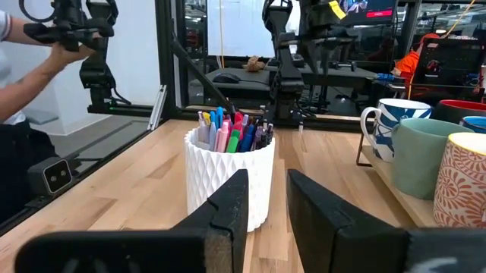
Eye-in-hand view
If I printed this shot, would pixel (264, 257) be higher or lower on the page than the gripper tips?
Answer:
lower
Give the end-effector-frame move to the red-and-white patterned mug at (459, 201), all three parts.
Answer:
right: 0.220 metres, down: 0.103 metres and forward: 0.129 metres
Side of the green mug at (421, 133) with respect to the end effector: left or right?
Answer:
right
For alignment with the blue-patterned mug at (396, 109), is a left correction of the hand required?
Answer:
no
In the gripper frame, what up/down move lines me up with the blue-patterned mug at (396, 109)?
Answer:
down: 0.047 metres
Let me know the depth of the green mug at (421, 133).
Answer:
0.328 metres
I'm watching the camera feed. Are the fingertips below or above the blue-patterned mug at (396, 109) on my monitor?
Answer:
below
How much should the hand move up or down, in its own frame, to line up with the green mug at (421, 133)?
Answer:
down: 0.055 metres
